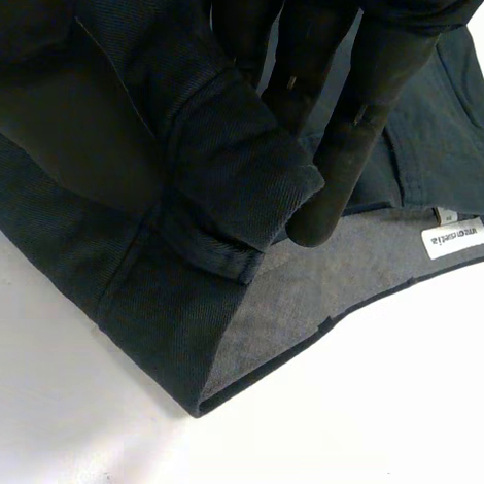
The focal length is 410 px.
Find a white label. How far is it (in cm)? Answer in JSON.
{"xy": [455, 240], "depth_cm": 25.1}
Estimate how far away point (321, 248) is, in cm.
19.2
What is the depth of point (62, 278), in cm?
11.6
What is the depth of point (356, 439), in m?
0.16
